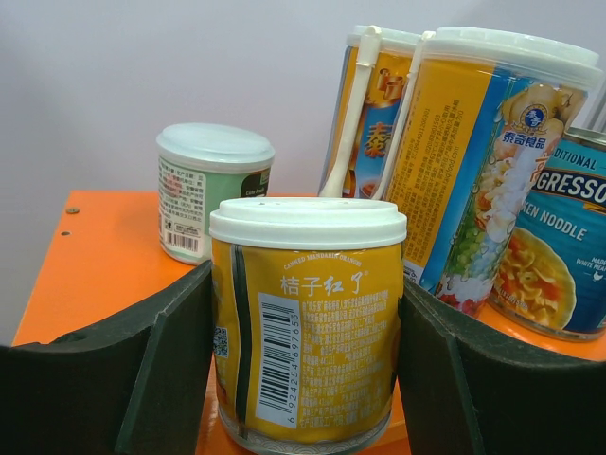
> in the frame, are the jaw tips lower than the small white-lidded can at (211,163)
Yes.
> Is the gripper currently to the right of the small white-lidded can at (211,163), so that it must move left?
Yes.
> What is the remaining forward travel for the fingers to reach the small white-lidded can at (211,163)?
6.8 cm.
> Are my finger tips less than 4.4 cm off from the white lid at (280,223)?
No.
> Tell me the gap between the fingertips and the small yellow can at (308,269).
5.5 cm.
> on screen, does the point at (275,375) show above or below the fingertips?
Below.
